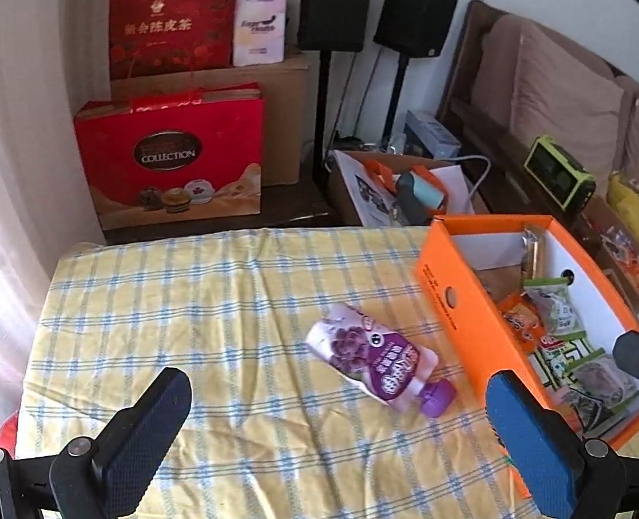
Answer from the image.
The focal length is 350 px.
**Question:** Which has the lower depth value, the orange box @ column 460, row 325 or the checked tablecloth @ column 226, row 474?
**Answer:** Of the orange box @ column 460, row 325 and the checked tablecloth @ column 226, row 474, nearest the camera position is the checked tablecloth.

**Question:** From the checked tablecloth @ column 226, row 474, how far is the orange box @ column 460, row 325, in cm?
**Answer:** Measured point to point, the checked tablecloth @ column 226, row 474 and the orange box @ column 460, row 325 are 21.5 cm apart.

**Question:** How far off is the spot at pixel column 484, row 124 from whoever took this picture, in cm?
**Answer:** Looking through the camera, the spot at pixel column 484, row 124 is about 82.4 cm away.

